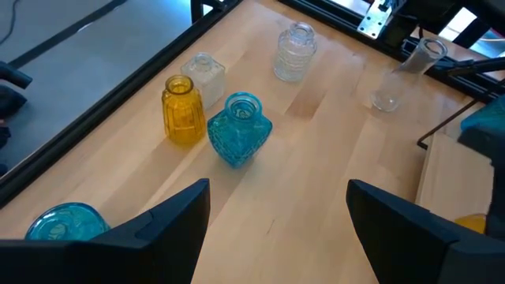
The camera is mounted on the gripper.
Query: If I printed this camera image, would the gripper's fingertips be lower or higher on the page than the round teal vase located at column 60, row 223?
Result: Higher
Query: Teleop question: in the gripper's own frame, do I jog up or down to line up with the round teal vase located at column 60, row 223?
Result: Down
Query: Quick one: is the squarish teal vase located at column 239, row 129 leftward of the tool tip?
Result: Yep
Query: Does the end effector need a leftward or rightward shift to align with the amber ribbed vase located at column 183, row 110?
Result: Left
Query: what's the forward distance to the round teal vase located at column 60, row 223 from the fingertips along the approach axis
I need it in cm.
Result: Approximately 11.5 cm
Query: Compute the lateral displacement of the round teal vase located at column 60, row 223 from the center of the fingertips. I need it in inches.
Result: Left: 8.1 in
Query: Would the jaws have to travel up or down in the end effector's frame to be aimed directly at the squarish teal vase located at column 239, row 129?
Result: Down
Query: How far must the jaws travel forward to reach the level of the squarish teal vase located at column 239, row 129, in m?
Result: Approximately 0.219 m
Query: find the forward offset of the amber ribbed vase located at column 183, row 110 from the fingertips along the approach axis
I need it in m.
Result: Approximately 0.253 m
